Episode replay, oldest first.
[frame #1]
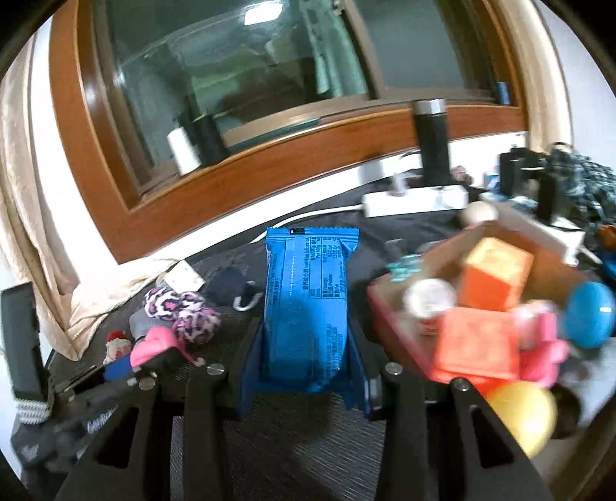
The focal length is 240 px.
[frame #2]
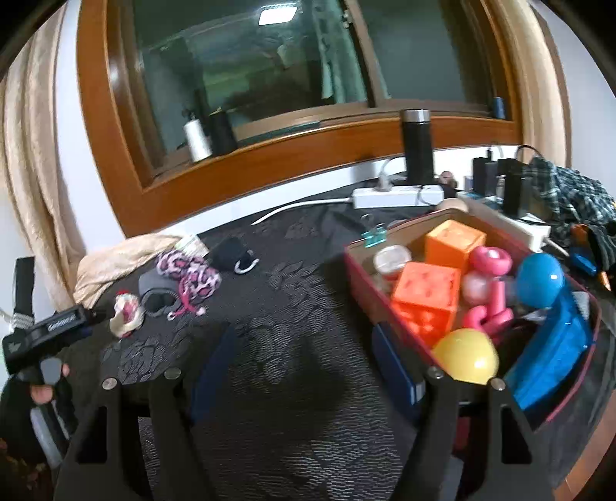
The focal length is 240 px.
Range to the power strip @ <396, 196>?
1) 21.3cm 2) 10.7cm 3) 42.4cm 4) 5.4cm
3
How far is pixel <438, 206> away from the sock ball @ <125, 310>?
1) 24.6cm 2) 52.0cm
2
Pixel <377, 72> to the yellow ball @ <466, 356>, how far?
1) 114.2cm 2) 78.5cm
2
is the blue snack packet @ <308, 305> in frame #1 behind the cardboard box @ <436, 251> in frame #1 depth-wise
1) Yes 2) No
2
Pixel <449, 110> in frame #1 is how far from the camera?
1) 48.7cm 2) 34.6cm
1
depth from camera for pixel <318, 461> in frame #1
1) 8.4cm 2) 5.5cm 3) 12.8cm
3
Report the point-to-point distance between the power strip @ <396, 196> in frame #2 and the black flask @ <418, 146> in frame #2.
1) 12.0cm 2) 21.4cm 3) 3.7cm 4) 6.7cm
1
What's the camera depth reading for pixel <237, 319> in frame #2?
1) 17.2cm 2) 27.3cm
2
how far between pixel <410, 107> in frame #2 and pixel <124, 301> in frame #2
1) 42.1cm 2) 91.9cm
2
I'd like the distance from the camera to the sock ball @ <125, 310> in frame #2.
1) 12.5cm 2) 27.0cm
2
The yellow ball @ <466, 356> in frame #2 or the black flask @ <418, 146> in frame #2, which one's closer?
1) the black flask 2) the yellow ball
2
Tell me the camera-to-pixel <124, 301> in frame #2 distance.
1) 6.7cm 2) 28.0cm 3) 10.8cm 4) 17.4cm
2
